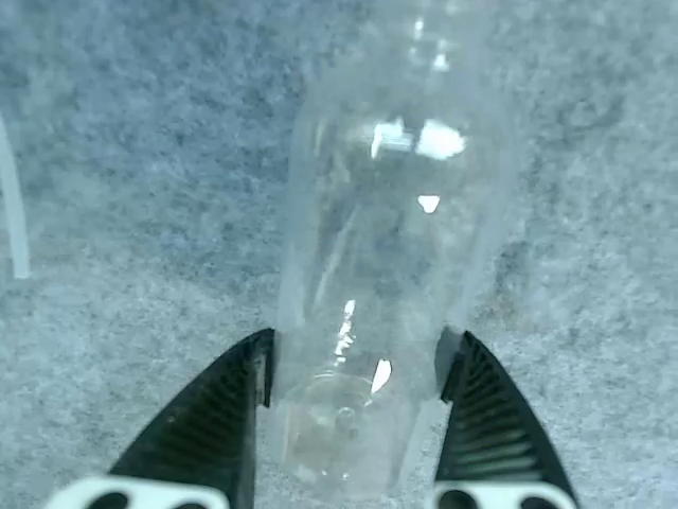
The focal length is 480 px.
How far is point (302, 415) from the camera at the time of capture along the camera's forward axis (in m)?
0.14

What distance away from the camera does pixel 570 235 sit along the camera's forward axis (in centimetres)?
12.8

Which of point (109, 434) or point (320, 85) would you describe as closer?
point (320, 85)

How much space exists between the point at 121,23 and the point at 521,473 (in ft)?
0.40

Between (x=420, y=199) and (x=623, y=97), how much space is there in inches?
2.14

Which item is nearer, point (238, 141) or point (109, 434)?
point (238, 141)

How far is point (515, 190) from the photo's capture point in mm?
123

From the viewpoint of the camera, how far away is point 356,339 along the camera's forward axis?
0.430 feet

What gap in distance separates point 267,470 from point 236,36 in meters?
0.13

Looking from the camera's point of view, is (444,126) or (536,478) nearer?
(536,478)

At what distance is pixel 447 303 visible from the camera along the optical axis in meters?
0.13

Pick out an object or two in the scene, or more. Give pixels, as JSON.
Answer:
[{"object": "clear bottle", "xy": [388, 265]}]

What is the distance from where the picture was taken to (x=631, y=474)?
162mm

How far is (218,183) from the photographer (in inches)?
4.80

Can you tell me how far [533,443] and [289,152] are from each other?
3.26 inches

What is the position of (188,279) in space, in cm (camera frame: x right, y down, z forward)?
(-4.5, 0.7, 13.3)

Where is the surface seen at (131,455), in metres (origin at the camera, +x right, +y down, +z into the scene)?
(-0.036, 0.033, 0.078)

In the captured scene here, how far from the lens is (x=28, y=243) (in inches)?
5.03
